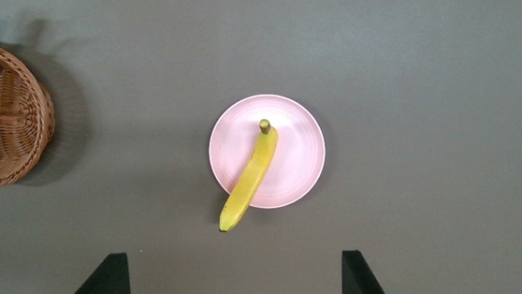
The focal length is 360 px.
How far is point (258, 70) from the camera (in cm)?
62.3
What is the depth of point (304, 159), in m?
0.629
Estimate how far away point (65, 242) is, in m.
0.683
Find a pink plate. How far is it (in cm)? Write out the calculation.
Location: (297, 162)
Edges: (216, 122), (318, 177)
Size in pixels = sqrt((318 - 216)^2 + (177 - 122)^2) = 116 px
Actual size: about 19.9 cm
Distance from the camera = focal length * actual size / size in pixels = 360 * 19.9 / 116 = 61.8 cm
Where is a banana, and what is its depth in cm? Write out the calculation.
Location: (252, 176)
Edges: (227, 230), (271, 127)
Size in pixels = sqrt((271 - 227)^2 + (230 - 127)^2) = 112 px
Actual size: about 18.1 cm
Distance from the camera = focal length * actual size / size in pixels = 360 * 18.1 / 112 = 58.2 cm
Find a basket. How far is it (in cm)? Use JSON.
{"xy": [19, 117], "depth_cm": 63.1}
